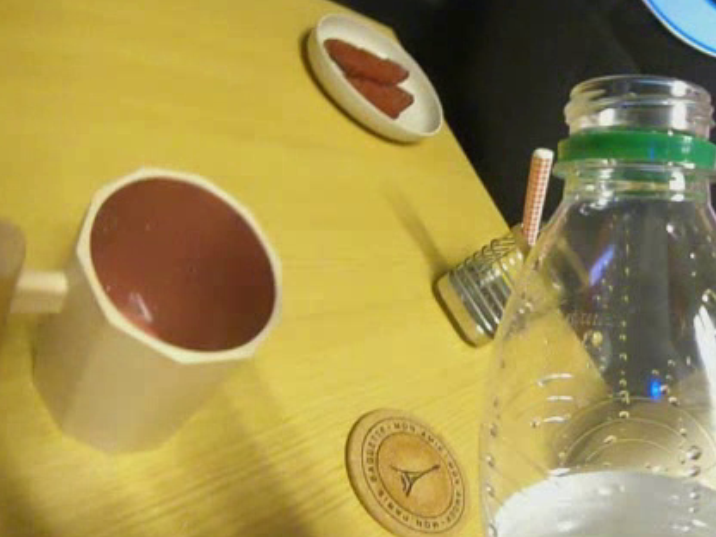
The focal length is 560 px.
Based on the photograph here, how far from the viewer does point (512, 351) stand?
0.099 m

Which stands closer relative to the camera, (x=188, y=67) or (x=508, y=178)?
(x=188, y=67)

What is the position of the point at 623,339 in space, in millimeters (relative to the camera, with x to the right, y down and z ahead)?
(43, 14, 84)

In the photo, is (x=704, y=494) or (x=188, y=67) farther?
(x=188, y=67)

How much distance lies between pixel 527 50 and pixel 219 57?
16.71 inches

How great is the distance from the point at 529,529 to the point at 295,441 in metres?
0.219

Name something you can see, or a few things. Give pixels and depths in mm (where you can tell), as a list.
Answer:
- striped straw [537,193]
- small white dish [374,78]: 678 mm
- cream mug [157,308]
- round wooden coaster [407,474]: 307 mm
- clear plastic bottle [627,438]
- table [28,76]

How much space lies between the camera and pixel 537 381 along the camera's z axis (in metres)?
0.093

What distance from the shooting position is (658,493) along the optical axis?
7.7 cm

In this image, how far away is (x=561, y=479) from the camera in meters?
0.087

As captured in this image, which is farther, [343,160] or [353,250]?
[343,160]

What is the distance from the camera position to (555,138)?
690 millimetres

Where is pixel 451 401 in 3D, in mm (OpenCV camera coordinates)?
(62, 106, 381)

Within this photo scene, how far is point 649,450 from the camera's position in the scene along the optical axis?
0.079m

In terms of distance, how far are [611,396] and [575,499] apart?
0.023 meters

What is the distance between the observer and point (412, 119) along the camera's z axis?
67.5 centimetres

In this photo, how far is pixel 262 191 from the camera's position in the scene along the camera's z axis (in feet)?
1.468

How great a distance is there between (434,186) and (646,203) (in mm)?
540
